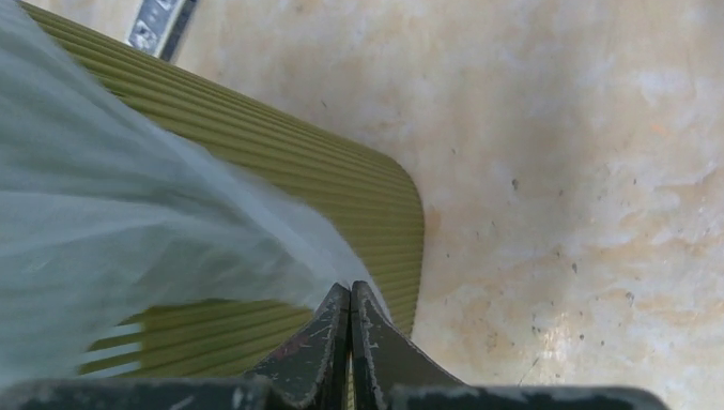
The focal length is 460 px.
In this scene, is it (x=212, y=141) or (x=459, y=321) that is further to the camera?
(x=459, y=321)

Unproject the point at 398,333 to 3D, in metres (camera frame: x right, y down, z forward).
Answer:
(0.008, 0.028, 0.099)

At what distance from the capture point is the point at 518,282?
26.3 cm

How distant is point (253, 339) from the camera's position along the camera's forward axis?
171mm

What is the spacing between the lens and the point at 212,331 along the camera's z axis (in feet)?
0.510

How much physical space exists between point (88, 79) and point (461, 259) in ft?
0.710

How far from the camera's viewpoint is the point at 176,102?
161 mm

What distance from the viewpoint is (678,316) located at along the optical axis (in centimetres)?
21.9

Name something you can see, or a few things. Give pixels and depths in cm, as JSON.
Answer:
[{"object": "small grey box", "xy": [163, 13], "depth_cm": 44.4}, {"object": "bin wall", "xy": [338, 181], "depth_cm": 23.0}]

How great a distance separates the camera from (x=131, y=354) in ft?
0.431

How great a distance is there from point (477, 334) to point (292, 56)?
252mm

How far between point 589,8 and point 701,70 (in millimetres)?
65

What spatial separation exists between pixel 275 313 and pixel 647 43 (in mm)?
224

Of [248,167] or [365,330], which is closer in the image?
[365,330]

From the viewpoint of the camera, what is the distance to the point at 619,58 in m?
0.241

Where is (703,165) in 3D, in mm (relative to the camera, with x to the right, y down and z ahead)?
(162, -19, 218)

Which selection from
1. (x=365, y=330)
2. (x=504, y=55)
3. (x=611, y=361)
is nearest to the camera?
(x=365, y=330)

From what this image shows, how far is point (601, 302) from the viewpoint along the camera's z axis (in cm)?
23.8
